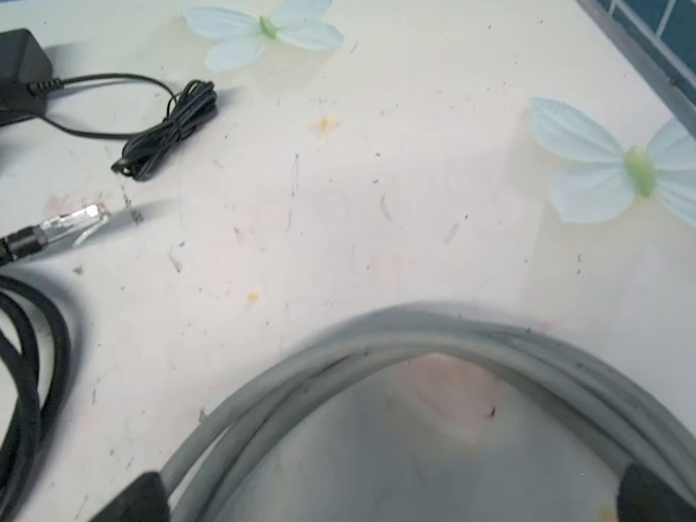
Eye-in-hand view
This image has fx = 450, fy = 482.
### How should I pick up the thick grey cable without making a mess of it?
Grip the whole coil together

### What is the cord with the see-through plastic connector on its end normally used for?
Connecting devices to a wired network

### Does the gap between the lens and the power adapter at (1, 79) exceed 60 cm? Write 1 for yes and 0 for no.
0

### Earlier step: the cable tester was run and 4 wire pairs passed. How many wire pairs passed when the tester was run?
4 wire pairs

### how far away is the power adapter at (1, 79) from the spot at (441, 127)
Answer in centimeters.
~23.7 cm

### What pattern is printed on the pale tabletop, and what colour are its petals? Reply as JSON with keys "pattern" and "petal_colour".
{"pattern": "flowers", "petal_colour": "pale blue-white"}

